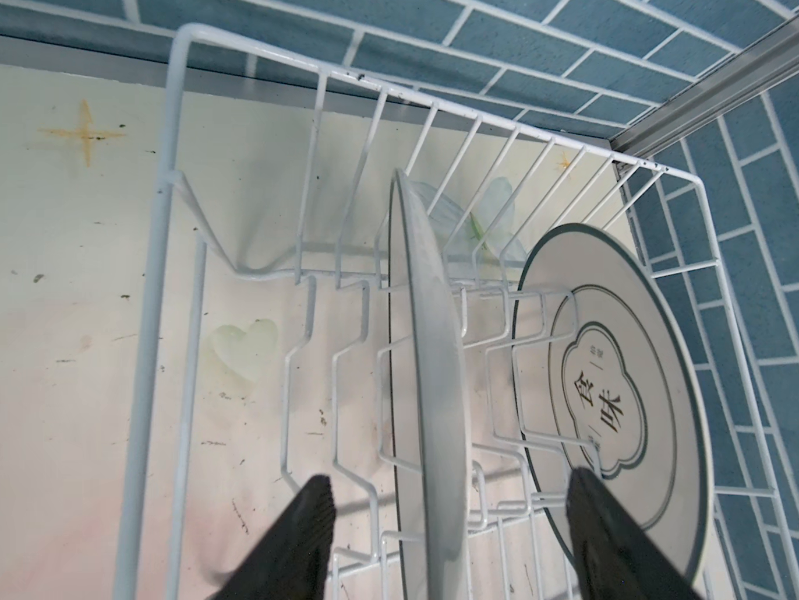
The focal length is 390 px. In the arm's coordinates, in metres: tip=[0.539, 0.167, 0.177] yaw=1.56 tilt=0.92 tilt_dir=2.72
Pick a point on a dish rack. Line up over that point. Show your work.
Dish rack: pixel (508, 504)
Where the gripper would land: (311, 451)
Offset right in the picture ≈ 0.138 m
Offset up in the picture ≈ -0.037 m
Picture right, in the arm's axes = (cos(yaw), sin(yaw)) = (cos(1.56), sin(1.56)) = (0.011, 1.000)
Picture up, in the arm's axes = (-sin(yaw), cos(yaw)) = (-1.000, 0.011)
Move = offset right × picture right + offset up × picture up = 0.138 × (0.011, 1.000) + (-0.037) × (-1.000, 0.011) = (0.039, 0.138) m
Goal = tip + move = (0.539, 0.167) + (0.039, 0.138) = (0.578, 0.305) m
Length of the move = √(0.039² + 0.138²) = 0.143 m
Lined up before the move (within 0.02 m)? 0.143 ≥ 0.02, so no
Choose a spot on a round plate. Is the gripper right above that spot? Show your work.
Round plate: pixel (605, 382)
Where the gripper would land: (311, 451)
Offset right in the picture ≈ 0.131 m
Offset up in the picture ≈ 0.032 m
Picture right, in the arm's axes = (cos(yaw), sin(yaw)) = (cos(1.56), sin(1.56)) = (0.011, 1.000)
Picture up, in the arm's axes = (-sin(yaw), cos(yaw)) = (-1.000, 0.011)
Move = offset right × picture right + offset up × picture up = 0.131 × (0.011, 1.000) + 0.032 × (-1.000, 0.011) = (-0.031, 0.131) m
Goal = tip + move = (0.539, 0.167) + (-0.031, 0.131) = (0.508, 0.298) m
Length of the move = √((-0.031)² + 0.131²) = 0.135 m
Lined up (within 0.02 m)? 0.135 ≥ 0.02, so no
